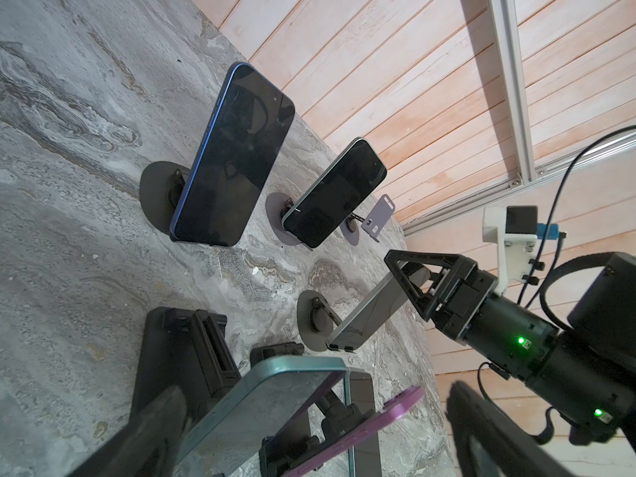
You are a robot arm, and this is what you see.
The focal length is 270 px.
[request] In gripper-forward terms, how far away is the teal phone at pixel (272,397) from the tips, in inches?
[reply] 1.1
[request] Move the end effector until it points at the teal phone at pixel (272,397) — how far in each direction, sideways and vertical, in inches? Positive means right and up.
[reply] (-0.9, -1.6)
